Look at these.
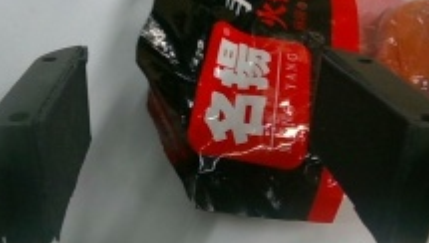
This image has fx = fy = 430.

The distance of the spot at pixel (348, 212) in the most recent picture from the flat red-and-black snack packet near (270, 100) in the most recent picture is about 43 mm.
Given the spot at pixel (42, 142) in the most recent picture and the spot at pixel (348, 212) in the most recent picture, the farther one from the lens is the spot at pixel (348, 212) in the most recent picture.
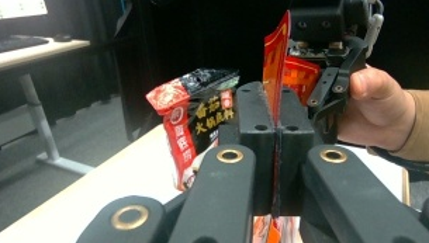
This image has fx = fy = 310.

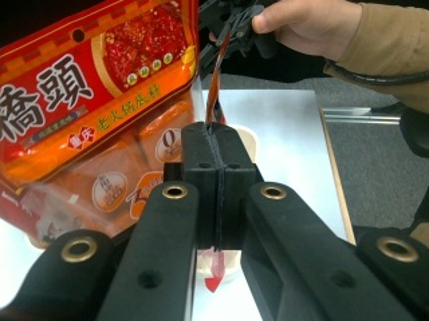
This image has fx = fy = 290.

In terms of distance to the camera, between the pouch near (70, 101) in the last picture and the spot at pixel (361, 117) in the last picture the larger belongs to the spot at pixel (361, 117) in the last picture.
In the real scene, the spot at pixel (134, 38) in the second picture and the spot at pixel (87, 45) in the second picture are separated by 228 mm, point to point.
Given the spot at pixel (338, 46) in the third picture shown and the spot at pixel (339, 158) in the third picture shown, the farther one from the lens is the spot at pixel (339, 158) in the third picture shown.
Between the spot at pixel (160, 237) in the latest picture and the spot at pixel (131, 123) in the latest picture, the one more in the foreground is the spot at pixel (160, 237) in the latest picture.
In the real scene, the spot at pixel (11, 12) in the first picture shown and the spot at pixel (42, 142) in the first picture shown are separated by 69 mm, point to point.
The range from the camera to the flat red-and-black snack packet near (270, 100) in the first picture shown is 122 mm.
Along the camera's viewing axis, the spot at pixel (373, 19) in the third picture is 326 mm out.
